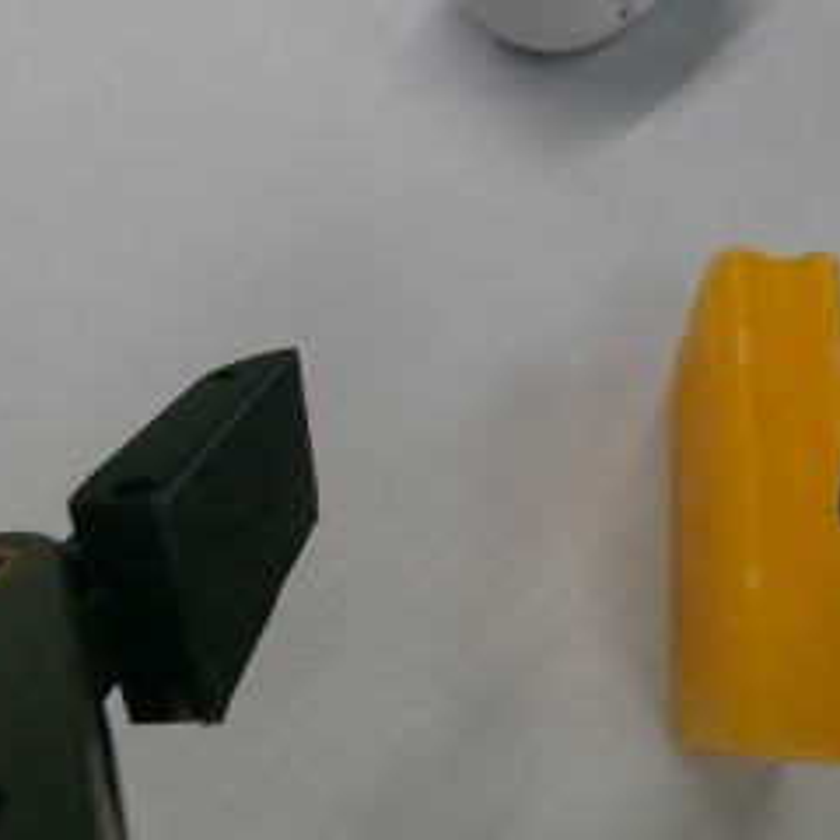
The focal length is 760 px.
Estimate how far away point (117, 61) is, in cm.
28.3
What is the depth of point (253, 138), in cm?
26.9
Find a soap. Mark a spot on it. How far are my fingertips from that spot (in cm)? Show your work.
Where the fingertips would meet: at (562, 387), depth ≈ 10.8 cm
Soap: at (778, 617), depth ≈ 14.4 cm
Ahead = object depth - fingertip depth = 14.4 - 10.8 = 3.6 cm
Right of the fingertips ≈ 4.3 cm
Down from the fingertips ≈ 4.2 cm
Total distance = sqrt(ahead^2 + right^2 + down^2) = sqrt(3.6^2 + 4.3^2 + 4.2^2) = 7.0 cm
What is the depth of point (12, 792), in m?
0.048
